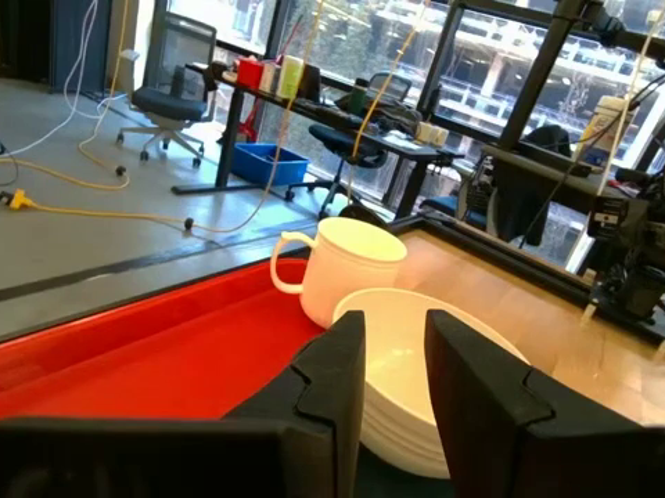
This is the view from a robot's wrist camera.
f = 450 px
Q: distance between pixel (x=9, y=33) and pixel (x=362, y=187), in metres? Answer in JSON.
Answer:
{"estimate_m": 3.29}
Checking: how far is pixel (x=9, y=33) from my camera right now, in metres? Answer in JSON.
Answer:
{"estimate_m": 3.84}
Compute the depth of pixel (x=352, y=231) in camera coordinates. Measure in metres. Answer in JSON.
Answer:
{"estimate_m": 0.43}
